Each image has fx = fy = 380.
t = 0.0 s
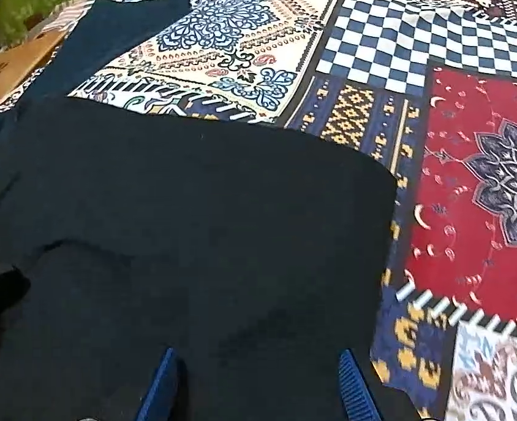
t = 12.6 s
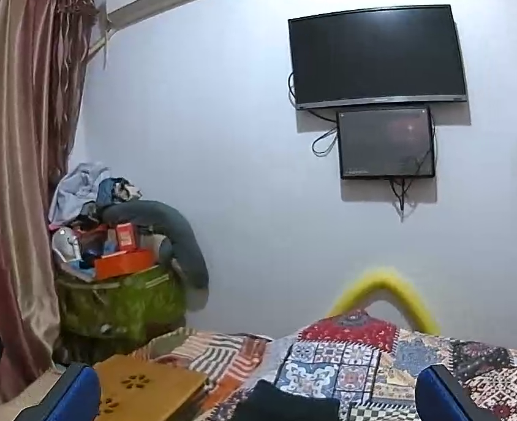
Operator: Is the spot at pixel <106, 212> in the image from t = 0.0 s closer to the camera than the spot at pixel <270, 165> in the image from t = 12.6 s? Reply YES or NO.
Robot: YES
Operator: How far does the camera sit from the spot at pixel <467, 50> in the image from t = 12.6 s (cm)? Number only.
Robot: 134.9
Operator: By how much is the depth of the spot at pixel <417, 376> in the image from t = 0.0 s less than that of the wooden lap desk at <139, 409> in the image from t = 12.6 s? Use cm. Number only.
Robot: 60.8
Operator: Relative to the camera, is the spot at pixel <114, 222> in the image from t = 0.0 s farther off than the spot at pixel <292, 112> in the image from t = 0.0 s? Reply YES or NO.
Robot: NO
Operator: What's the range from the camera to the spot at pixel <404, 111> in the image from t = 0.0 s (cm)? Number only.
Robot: 25.5
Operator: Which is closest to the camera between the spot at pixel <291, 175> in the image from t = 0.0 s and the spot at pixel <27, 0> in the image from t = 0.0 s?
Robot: spot at pixel <291, 175> in the image from t = 0.0 s
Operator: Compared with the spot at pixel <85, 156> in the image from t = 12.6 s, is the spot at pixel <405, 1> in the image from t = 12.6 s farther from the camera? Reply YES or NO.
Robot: NO
